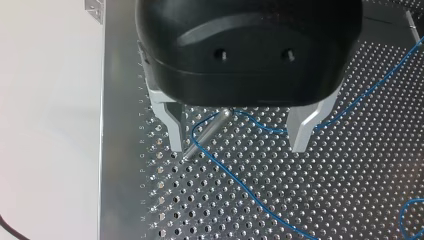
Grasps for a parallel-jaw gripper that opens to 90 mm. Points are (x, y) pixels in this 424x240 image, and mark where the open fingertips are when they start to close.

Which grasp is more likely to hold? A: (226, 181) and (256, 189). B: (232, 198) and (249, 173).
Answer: B

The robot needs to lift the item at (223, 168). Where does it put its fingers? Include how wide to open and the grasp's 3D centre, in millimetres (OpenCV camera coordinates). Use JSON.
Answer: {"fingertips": [[225, 190], [242, 166]], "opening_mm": 46, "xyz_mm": [27, 70, 435]}

